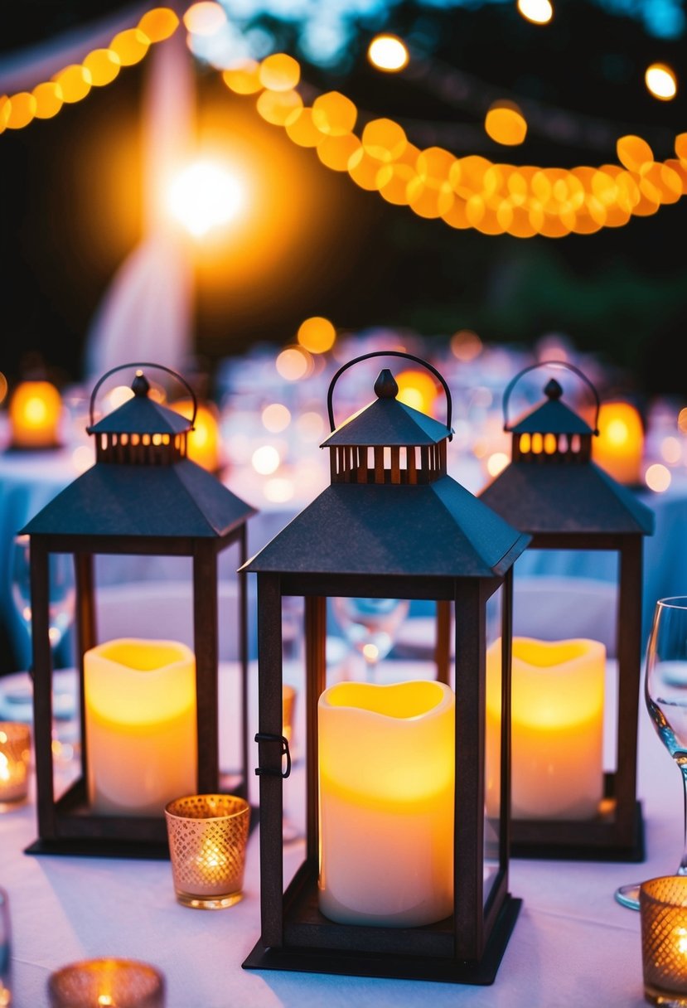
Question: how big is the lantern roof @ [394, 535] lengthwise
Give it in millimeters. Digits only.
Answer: 153

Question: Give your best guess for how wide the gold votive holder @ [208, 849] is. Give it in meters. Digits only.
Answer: 0.044

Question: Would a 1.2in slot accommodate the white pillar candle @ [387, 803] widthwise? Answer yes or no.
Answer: no

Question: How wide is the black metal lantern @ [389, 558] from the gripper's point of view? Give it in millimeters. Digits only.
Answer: 132

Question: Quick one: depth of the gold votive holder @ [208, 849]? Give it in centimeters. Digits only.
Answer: 111.7

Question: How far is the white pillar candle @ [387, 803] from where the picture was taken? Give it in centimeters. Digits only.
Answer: 105.1

